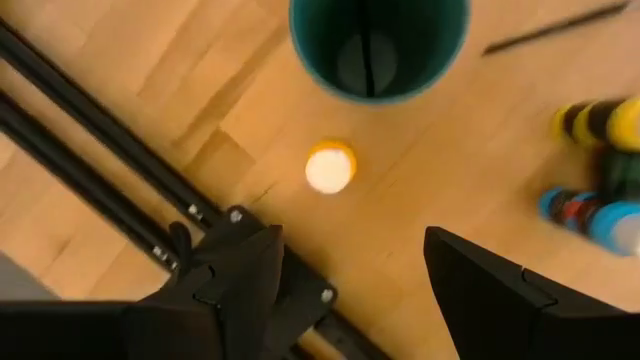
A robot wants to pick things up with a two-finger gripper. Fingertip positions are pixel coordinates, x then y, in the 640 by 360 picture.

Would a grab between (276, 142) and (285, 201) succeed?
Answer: No

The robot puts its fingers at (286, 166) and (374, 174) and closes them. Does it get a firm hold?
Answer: Yes

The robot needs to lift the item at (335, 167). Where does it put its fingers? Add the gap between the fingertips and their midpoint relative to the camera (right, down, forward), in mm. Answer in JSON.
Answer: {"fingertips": [[298, 148], [362, 182]], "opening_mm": 49, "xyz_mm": [5, -12, 221]}

